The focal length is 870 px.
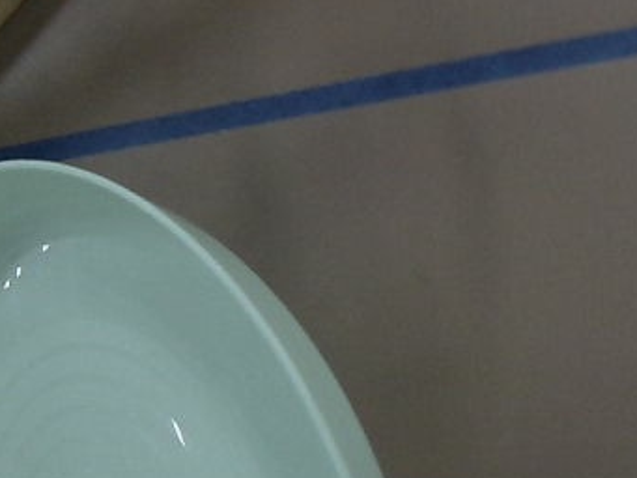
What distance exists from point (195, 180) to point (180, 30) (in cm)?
5.7

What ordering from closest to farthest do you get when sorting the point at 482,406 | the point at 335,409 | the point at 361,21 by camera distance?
1. the point at 335,409
2. the point at 482,406
3. the point at 361,21

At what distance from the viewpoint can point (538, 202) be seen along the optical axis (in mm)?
270

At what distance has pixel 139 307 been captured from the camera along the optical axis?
0.220 m

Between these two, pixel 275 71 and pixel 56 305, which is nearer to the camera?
pixel 56 305

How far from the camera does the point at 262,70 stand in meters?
0.305

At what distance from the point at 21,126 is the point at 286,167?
10.9 centimetres

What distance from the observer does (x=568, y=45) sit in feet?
0.898

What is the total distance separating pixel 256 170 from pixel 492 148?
81 mm

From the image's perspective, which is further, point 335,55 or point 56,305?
point 335,55

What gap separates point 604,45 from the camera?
0.270 metres

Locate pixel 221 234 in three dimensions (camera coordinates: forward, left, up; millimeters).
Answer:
(301, 33, 2)

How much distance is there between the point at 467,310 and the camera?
27.2cm

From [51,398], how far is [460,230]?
131mm

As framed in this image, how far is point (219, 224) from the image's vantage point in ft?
0.990

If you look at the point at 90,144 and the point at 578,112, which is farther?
the point at 90,144

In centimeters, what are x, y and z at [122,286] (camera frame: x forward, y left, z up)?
(22.1, 4.9, -1.2)

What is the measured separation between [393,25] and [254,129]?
60 mm

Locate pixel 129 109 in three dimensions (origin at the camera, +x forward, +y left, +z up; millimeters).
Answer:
(320, 69, 48)

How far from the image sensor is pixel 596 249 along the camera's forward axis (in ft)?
0.861

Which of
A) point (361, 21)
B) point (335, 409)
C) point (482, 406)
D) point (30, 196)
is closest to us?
point (335, 409)

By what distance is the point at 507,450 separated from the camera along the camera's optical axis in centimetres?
26.3

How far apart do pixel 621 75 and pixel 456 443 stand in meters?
0.125
